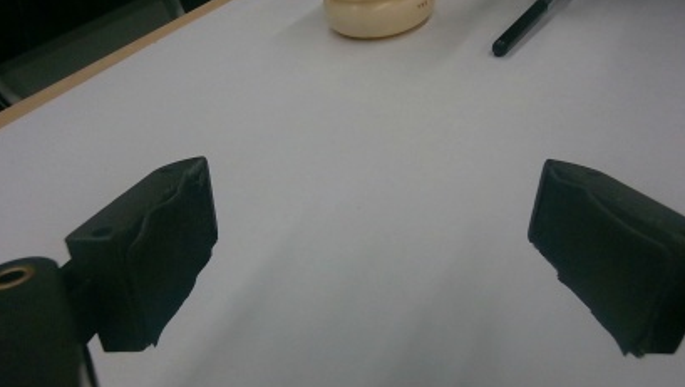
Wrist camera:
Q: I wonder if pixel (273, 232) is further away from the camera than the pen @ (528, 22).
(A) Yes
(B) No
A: B
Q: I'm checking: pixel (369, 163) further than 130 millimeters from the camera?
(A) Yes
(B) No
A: A
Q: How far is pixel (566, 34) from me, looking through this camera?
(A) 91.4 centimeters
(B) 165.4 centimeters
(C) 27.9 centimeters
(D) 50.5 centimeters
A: C
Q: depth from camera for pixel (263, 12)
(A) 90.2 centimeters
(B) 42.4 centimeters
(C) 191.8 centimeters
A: B
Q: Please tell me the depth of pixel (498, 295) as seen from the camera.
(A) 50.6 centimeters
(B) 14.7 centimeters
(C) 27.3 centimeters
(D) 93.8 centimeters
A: B
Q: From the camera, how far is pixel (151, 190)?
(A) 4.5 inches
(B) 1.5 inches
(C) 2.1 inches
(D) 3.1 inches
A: D
